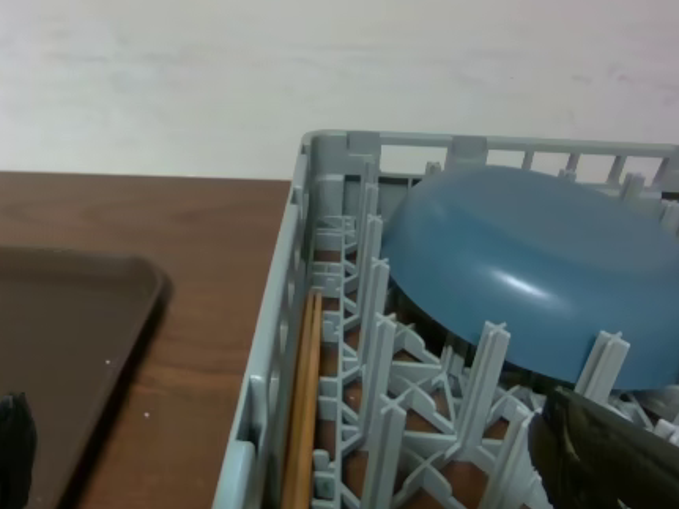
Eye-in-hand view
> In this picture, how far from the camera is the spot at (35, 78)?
About 0.537 metres
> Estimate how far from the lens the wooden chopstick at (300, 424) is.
About 0.272 metres
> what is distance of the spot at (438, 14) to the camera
About 0.526 metres
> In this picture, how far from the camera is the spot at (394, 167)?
About 0.489 metres
